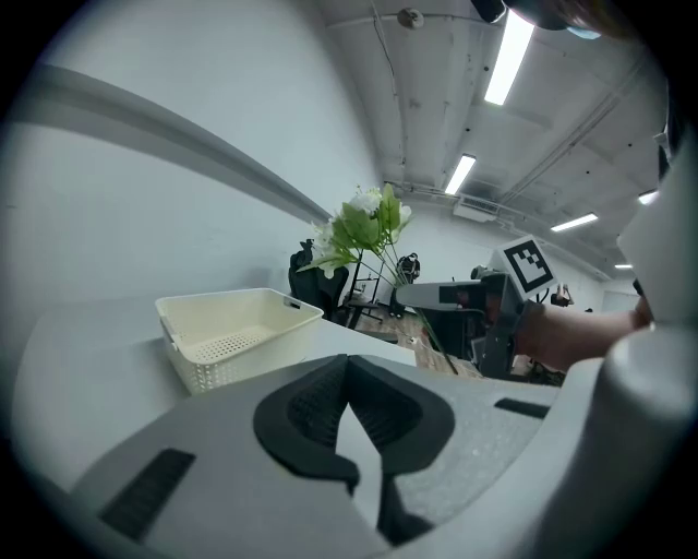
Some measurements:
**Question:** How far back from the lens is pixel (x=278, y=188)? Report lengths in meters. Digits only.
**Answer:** 1.107

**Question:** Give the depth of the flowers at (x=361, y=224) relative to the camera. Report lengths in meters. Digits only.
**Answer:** 0.237

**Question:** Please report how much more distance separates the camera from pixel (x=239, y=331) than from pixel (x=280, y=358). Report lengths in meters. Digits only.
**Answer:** 0.140

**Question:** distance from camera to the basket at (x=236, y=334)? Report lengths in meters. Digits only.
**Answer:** 0.436

